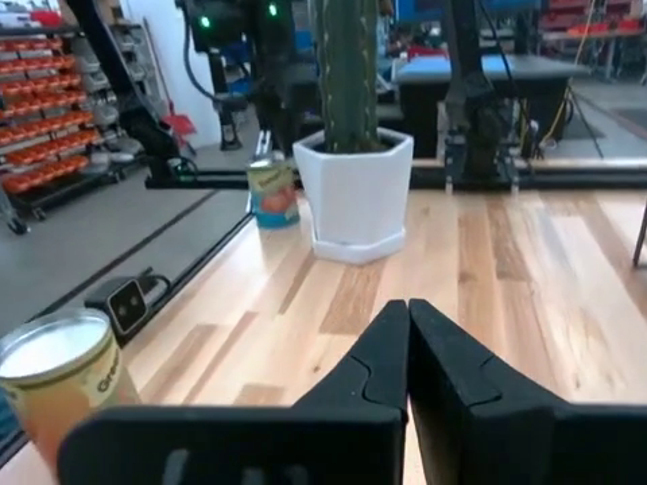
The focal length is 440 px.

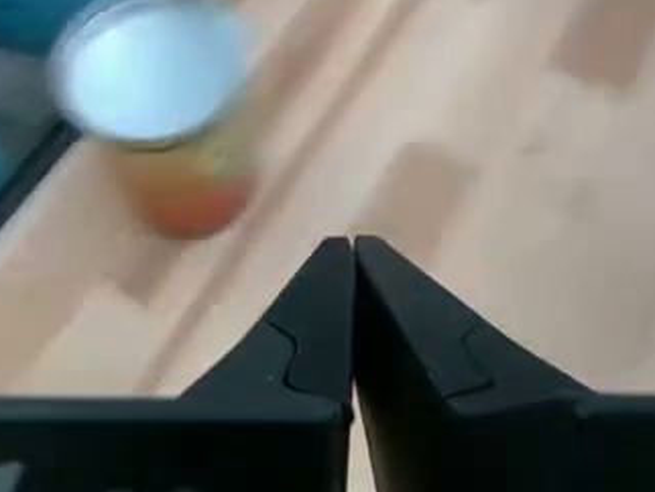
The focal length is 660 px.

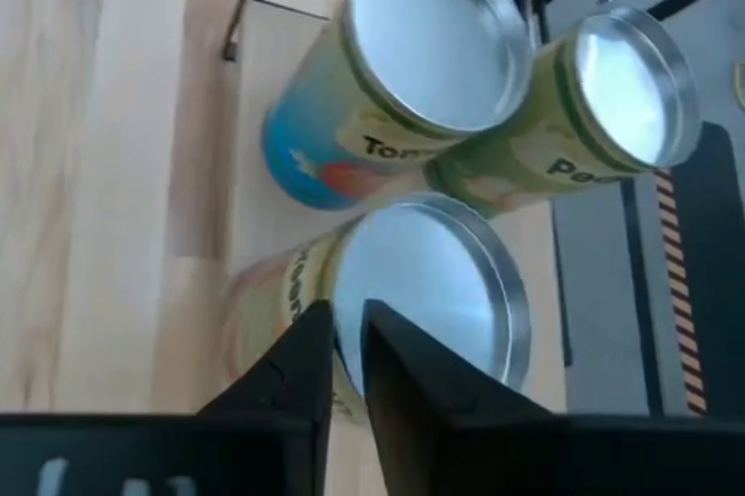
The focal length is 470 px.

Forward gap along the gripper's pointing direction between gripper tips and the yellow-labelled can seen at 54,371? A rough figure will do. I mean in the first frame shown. Around 12 cm
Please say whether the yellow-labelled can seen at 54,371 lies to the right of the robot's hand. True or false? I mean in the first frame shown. False
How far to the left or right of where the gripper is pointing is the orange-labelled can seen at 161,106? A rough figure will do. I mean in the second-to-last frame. Left 5 cm
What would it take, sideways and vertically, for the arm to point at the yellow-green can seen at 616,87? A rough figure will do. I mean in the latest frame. Right 11 cm, up 5 cm
